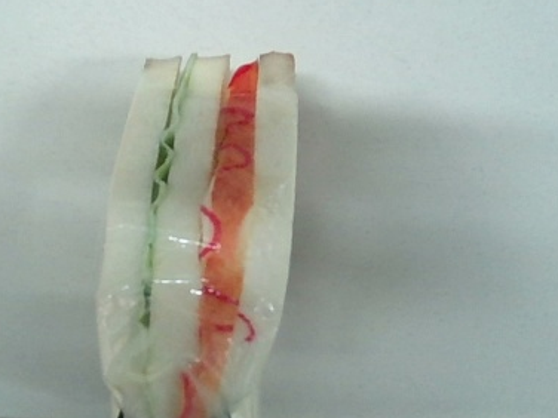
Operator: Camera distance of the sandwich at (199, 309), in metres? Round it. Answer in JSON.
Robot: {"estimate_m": 0.12}
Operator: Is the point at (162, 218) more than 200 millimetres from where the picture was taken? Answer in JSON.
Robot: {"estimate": false}
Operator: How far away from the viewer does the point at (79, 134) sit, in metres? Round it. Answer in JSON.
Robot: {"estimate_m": 0.22}
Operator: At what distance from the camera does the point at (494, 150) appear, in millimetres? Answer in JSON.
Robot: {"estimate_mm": 241}
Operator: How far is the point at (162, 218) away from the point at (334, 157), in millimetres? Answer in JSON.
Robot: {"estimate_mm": 120}
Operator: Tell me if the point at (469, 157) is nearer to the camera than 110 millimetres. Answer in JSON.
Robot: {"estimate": false}
